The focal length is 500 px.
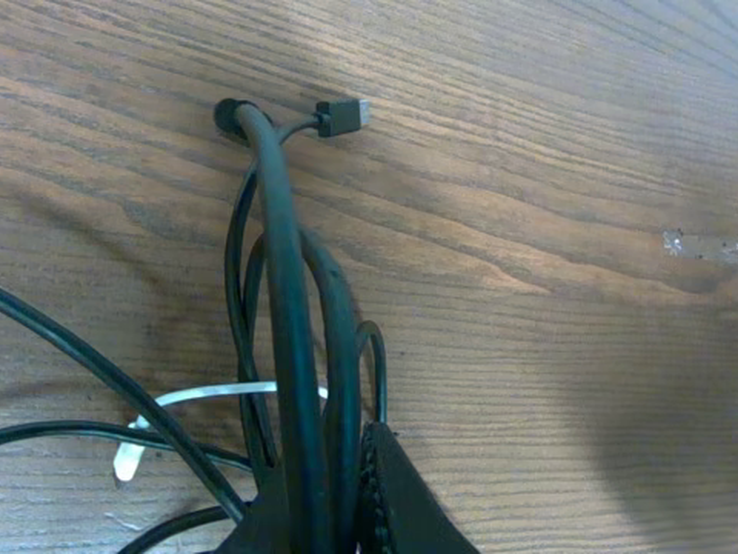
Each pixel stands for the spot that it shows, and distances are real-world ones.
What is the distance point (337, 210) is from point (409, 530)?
7.07 inches

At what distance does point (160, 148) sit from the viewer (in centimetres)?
20.0

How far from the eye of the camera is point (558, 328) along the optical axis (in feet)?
0.875

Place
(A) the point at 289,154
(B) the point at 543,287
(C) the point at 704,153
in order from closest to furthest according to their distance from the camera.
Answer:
(A) the point at 289,154
(B) the point at 543,287
(C) the point at 704,153

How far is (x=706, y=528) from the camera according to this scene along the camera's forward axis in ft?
0.915

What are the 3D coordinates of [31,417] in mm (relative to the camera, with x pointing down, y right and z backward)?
(47, -114, -161)

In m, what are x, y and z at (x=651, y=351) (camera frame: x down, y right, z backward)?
(0.043, 0.161, -0.292)

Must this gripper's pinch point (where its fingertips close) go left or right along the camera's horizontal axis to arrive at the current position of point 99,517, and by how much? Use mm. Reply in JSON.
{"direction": "left", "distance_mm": 85}

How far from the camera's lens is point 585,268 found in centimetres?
28.5

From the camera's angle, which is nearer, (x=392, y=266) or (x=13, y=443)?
(x=13, y=443)

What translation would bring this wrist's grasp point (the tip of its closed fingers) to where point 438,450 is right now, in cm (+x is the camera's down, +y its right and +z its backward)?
(4.2, 3.7, -12.7)

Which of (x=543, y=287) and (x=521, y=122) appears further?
(x=521, y=122)

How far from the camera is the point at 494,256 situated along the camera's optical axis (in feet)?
0.851

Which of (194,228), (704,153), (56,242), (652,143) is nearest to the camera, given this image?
(56,242)

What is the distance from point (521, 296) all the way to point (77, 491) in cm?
21.2

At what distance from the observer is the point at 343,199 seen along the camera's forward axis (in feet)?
0.755

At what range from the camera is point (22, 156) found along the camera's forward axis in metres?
0.177

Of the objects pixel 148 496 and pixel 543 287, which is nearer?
pixel 148 496

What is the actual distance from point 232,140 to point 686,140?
1.030 feet

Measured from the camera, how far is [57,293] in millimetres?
172

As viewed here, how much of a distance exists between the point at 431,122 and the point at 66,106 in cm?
16.9

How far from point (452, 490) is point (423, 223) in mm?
123

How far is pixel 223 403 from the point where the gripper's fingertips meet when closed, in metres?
0.107

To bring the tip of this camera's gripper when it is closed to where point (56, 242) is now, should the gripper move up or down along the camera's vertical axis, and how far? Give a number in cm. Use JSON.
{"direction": "up", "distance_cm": 4.6}

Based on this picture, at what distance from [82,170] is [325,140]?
0.104m

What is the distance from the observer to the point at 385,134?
0.248 metres

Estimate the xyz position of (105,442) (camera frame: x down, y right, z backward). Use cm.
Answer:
(5.8, -9.2, -16.9)
